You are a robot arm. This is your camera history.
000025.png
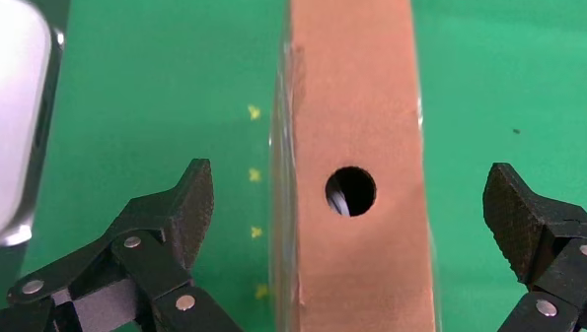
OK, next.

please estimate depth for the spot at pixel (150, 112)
40.9 centimetres

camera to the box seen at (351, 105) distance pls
16.7 centimetres

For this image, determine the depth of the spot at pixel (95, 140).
40.7 centimetres

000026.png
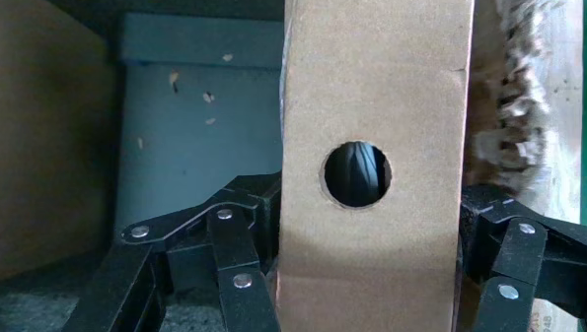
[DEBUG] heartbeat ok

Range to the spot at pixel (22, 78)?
31.9 centimetres

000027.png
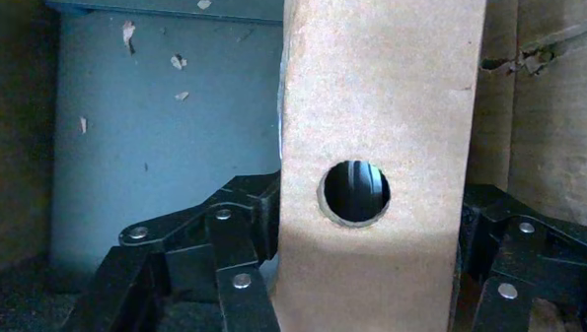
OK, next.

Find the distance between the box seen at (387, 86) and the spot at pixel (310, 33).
2.6 centimetres

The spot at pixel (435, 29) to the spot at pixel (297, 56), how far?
3.8 centimetres

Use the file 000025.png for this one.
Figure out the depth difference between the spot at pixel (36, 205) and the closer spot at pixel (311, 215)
24.0 centimetres

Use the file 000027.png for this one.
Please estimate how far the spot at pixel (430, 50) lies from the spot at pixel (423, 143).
2.5 centimetres

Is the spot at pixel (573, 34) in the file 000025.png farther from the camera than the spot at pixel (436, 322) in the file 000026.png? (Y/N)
Y

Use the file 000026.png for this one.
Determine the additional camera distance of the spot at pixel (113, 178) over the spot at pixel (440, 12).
28.2 centimetres

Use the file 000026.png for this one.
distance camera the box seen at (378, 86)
11.7 centimetres

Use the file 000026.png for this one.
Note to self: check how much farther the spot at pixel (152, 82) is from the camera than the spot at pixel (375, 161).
25.8 centimetres

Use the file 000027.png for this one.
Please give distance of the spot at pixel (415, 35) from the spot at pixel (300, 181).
5.1 centimetres

